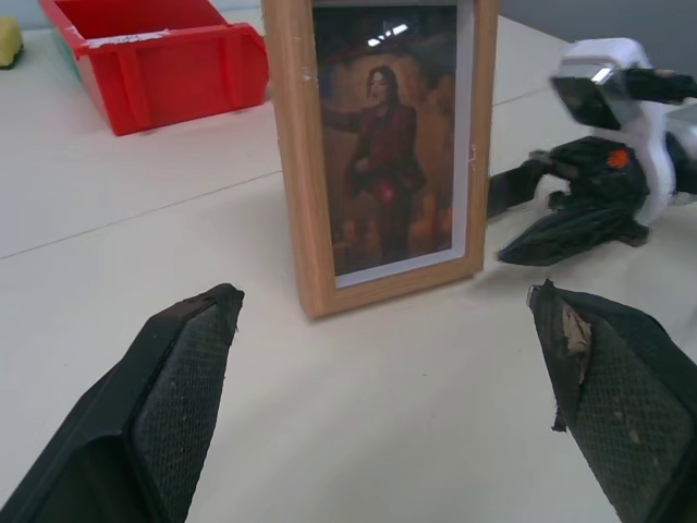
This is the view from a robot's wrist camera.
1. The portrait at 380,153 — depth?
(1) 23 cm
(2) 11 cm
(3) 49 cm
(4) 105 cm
(1) 23 cm
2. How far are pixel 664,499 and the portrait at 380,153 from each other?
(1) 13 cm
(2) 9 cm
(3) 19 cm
(3) 19 cm
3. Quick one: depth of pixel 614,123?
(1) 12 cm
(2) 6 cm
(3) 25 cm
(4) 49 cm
(3) 25 cm
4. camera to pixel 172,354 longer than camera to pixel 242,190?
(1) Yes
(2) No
(2) No
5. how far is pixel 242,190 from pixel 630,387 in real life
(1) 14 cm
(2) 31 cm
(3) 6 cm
(2) 31 cm
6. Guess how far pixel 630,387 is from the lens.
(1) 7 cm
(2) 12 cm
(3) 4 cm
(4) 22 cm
(1) 7 cm
